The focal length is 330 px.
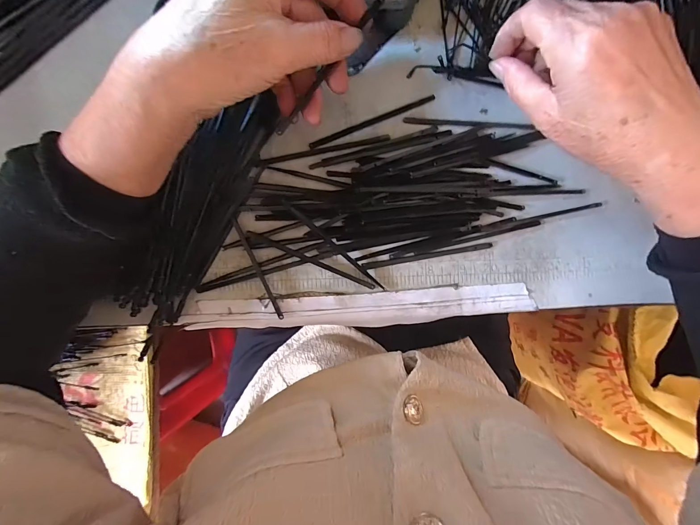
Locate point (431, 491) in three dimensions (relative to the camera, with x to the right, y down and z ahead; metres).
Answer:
(0.042, 0.117, 0.170)

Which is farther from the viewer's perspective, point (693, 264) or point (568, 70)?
point (693, 264)

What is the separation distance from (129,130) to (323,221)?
0.12 m

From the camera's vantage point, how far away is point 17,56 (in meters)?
0.24

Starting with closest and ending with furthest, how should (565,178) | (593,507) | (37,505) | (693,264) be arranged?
(37,505) → (593,507) → (693,264) → (565,178)

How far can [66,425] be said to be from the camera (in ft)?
0.62

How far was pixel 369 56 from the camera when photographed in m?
0.25

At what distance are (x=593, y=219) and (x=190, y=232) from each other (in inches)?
11.90

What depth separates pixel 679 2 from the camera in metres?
0.24

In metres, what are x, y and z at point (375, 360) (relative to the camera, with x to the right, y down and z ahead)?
(0.018, 0.071, 0.241)

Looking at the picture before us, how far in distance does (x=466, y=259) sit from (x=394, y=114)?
122 millimetres

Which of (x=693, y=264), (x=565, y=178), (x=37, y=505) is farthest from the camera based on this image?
(x=565, y=178)

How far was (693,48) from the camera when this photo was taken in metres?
0.25

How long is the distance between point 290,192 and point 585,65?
18.4cm

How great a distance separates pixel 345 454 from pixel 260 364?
0.20 metres

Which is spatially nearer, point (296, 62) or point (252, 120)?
point (296, 62)

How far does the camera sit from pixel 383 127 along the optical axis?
0.818 feet

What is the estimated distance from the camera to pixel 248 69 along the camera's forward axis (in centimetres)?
16.1

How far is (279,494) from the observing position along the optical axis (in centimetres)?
17.3

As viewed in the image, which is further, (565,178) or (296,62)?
(565,178)

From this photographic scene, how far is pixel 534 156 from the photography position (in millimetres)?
257

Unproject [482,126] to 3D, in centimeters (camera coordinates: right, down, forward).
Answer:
(10.0, -10.3, 25.2)

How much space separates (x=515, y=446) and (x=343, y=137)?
0.23 m
